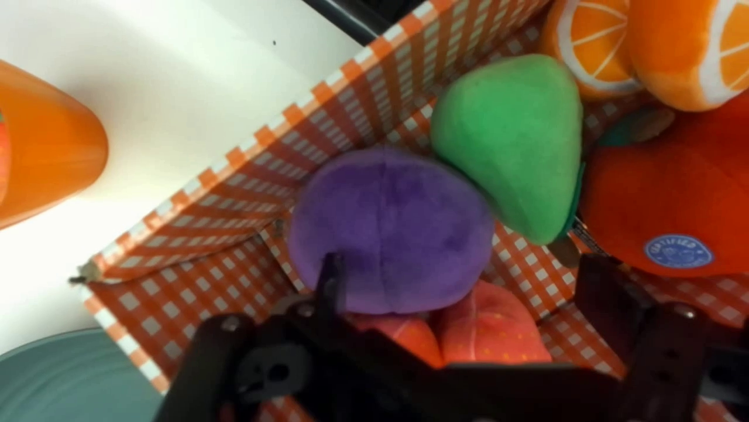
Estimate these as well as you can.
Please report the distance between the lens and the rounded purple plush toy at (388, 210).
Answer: Close to 16.3 cm.
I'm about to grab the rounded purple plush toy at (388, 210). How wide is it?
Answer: Probably around 8.1 cm.
